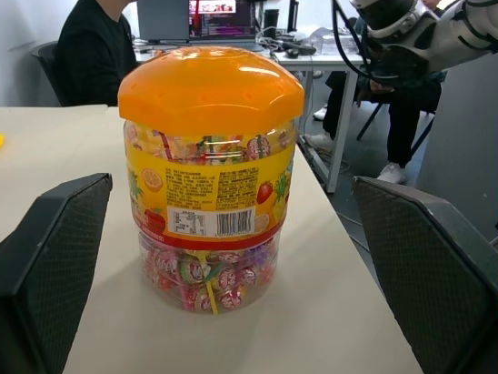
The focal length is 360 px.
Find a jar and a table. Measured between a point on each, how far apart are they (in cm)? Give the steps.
Jar: pixel (211, 168), depth ≈ 23.2 cm
Table: pixel (29, 213), depth ≈ 7.0 cm
Gap across the image ≈ 3.6 cm
Depth gap = 23.2 - 7.0 = 16.2 cm
Total distance = sqrt(gap across the image^2 + depth gap^2) = sqrt(3.6^2 + 16.2^2) = 16.6 cm
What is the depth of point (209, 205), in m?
0.24
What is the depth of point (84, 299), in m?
0.08
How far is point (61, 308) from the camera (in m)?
0.07
